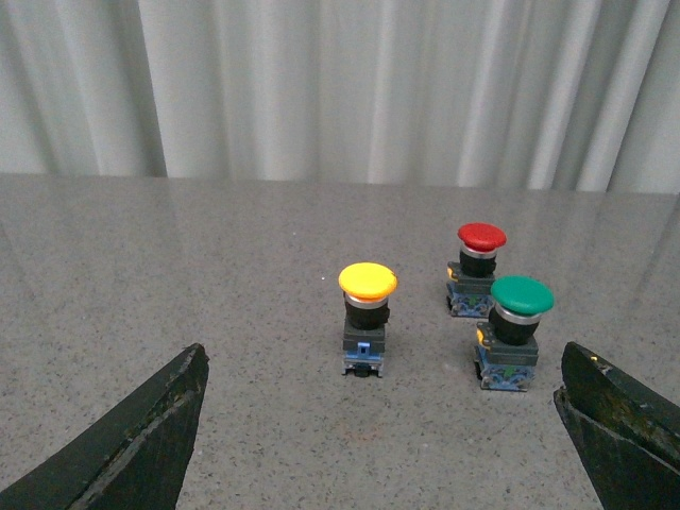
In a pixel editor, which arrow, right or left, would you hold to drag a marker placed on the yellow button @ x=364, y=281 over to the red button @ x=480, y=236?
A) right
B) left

A

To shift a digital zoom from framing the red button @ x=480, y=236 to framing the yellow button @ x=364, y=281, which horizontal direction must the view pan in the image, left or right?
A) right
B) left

B

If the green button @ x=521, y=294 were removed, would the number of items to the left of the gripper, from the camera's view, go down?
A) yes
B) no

B

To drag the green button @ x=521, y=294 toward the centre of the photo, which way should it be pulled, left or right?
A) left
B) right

A

